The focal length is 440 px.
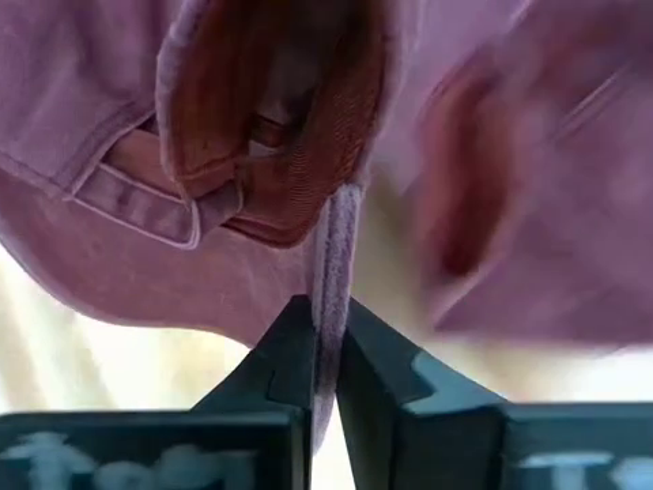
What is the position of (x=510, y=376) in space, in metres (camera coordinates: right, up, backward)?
(0.080, -0.058, -0.201)

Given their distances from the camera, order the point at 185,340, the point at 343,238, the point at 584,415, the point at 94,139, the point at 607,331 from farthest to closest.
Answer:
the point at 185,340
the point at 607,331
the point at 94,139
the point at 343,238
the point at 584,415

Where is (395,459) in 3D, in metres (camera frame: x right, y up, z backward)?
(0.009, -0.030, -0.063)

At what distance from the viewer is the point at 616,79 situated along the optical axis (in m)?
0.198

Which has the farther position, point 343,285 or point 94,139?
point 94,139

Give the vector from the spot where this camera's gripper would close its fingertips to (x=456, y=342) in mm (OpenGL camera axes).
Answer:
(58, -26, -97)

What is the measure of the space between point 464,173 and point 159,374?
18.9cm

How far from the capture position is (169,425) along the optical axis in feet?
0.111

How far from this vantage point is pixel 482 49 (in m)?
0.200

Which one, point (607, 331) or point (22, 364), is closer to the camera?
point (607, 331)

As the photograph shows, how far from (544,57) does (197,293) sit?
17.8 cm

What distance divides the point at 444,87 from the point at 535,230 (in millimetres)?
72

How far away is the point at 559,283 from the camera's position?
0.192m

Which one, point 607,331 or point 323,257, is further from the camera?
point 607,331

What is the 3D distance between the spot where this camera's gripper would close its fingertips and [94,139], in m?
0.101

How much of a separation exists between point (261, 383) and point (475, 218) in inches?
5.50

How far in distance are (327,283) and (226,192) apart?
0.057m

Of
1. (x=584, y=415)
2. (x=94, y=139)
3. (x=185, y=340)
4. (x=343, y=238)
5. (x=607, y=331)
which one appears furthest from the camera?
(x=185, y=340)

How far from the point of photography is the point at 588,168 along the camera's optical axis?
195 mm

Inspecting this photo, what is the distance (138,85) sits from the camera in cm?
14.2

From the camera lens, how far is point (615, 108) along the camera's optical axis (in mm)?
198

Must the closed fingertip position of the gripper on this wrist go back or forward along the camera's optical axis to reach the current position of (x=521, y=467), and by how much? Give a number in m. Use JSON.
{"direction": "back", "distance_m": 0.071}

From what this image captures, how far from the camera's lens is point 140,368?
242 mm

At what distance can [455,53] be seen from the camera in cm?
20.4

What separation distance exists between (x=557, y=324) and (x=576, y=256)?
0.029m

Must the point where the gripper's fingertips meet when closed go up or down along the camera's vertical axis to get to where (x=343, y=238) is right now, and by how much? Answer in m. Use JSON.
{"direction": "up", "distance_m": 0.020}

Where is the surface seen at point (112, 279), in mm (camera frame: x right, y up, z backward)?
(-79, -13, -156)
